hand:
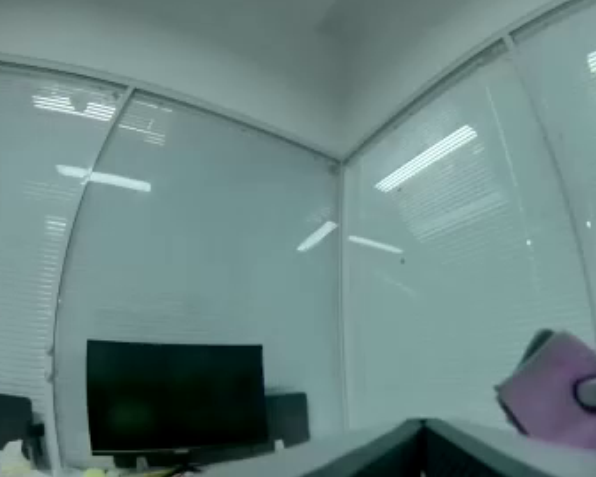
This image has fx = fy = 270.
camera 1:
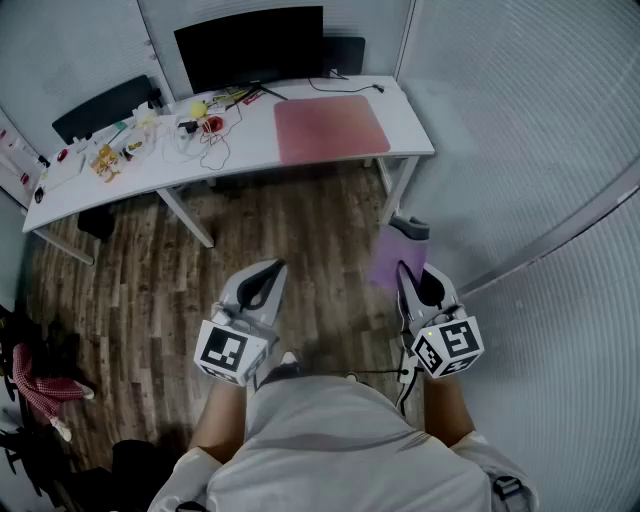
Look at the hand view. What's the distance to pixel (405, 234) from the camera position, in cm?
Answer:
111
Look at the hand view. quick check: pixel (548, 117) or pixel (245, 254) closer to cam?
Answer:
pixel (548, 117)
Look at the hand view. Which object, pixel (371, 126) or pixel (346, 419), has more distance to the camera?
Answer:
pixel (371, 126)
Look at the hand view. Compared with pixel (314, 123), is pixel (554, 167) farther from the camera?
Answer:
no
